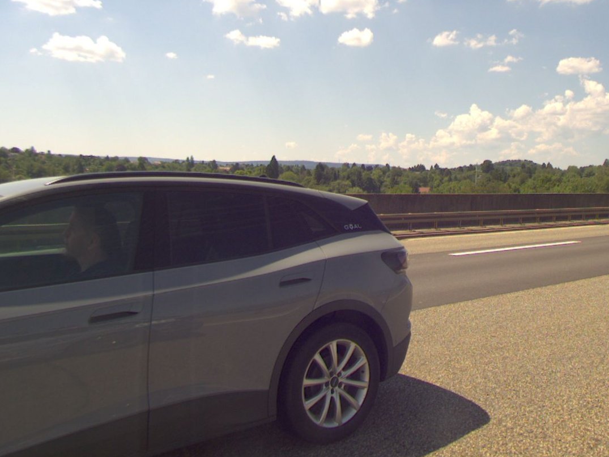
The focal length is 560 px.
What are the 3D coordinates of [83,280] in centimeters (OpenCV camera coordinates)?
(-155, 34, 426)

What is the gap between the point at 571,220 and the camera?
25035 mm

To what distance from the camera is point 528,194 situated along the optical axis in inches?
978

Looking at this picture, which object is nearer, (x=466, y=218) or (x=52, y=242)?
(x=52, y=242)

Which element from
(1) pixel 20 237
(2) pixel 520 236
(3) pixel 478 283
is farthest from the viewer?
(2) pixel 520 236

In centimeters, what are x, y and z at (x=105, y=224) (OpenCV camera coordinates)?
(-95, -3, 287)

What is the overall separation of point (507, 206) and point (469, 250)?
11.0m

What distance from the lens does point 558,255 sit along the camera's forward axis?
12.7 metres

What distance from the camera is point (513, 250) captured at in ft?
46.7

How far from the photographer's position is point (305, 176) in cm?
437

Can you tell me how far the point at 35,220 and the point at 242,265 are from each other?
208 cm

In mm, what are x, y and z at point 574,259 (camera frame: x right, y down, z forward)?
(6029, 682, 12021)

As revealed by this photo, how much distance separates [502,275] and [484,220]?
13.6 m

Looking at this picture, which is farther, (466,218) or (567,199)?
(567,199)

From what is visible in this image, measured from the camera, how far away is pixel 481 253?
13.7m

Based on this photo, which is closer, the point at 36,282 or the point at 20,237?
the point at 20,237

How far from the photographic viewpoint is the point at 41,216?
9.85 feet

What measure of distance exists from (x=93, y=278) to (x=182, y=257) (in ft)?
3.96

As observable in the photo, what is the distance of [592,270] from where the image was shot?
34.2 feet

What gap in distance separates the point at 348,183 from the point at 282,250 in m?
0.74

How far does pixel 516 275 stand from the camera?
393 inches

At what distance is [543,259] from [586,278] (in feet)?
8.58

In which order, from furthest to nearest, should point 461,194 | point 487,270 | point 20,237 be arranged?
point 461,194 → point 487,270 → point 20,237
